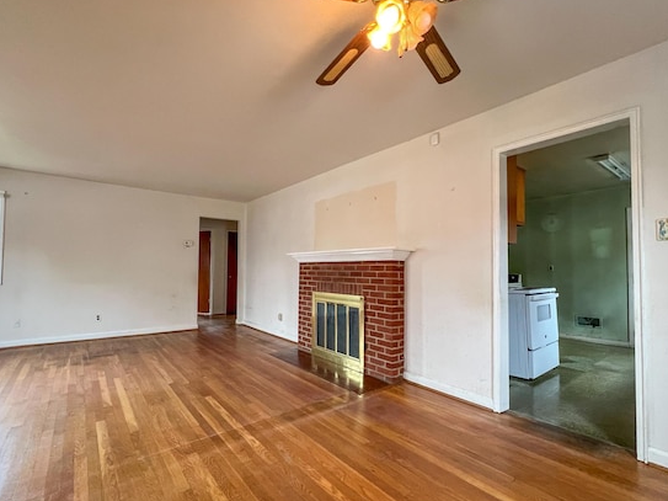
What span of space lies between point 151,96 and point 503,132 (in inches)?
110

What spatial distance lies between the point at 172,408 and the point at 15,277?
12.3 feet

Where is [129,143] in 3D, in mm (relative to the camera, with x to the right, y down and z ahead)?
(-2182, -1136, 3423)

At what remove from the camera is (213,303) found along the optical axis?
7736 millimetres

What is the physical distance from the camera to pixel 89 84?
2319 millimetres

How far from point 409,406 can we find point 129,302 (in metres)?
4.80

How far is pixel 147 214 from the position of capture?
17.8 feet

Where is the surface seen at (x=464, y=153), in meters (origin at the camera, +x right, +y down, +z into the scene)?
(1.15, -0.85, 2.87)

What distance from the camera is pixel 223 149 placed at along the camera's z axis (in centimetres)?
360

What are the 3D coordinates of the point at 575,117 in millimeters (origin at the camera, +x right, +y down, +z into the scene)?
(1662, -911, 2257)

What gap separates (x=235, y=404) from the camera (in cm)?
260

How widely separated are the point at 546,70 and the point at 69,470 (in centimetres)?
378

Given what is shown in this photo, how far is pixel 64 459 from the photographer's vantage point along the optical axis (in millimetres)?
1814

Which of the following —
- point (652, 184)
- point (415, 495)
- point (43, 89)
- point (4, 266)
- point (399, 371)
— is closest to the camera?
point (415, 495)

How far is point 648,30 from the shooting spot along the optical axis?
1.83m

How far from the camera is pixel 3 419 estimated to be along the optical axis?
2285 millimetres

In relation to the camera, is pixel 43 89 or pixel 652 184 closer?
pixel 652 184

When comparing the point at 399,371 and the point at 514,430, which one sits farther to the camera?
the point at 399,371

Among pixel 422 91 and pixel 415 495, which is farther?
pixel 422 91

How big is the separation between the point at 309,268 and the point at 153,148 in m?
2.33

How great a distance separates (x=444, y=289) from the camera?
9.66 feet

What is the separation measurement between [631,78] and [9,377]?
578 centimetres

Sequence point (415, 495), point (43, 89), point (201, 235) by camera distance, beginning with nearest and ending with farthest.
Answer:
1. point (415, 495)
2. point (43, 89)
3. point (201, 235)
